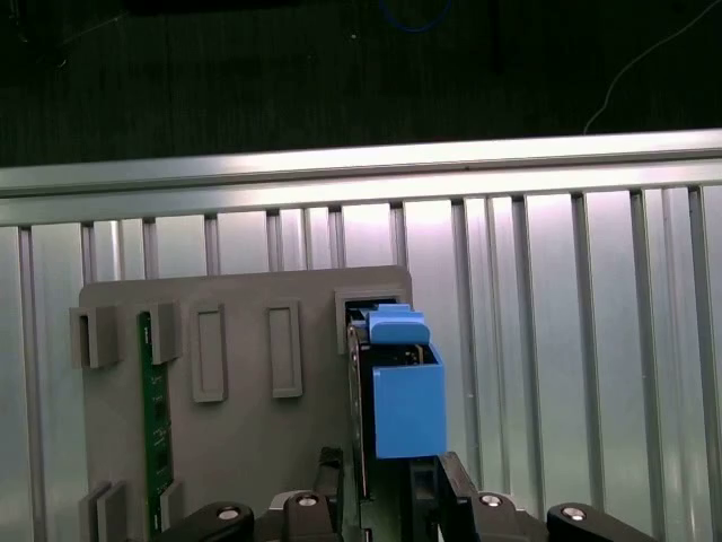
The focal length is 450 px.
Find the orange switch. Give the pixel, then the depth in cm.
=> not in this picture
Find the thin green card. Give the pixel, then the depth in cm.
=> [156, 408], 26 cm
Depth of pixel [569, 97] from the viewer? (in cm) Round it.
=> 109 cm
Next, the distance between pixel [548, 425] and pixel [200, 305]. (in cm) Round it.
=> 23 cm
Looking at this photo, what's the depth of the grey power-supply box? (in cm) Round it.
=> not visible
